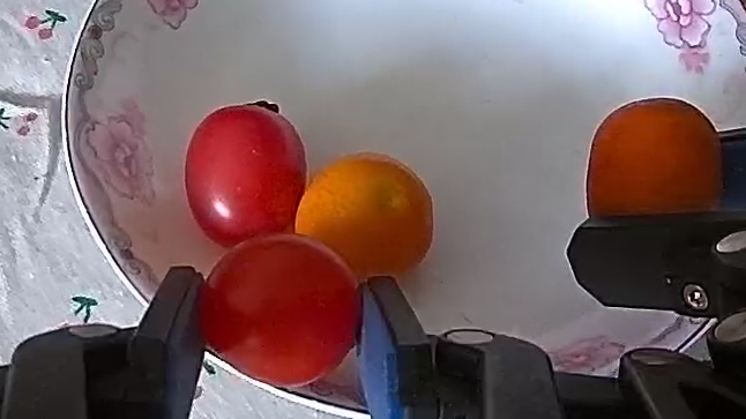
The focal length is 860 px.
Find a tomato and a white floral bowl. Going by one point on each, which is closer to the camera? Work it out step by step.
Tomato: at (281, 304), depth ≈ 14.2 cm
White floral bowl: at (429, 2), depth ≈ 25.9 cm
Compare the depths: 14.2 < 25.9
Answer: tomato
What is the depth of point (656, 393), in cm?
8.4
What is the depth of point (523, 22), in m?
0.252
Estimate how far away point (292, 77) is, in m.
0.244
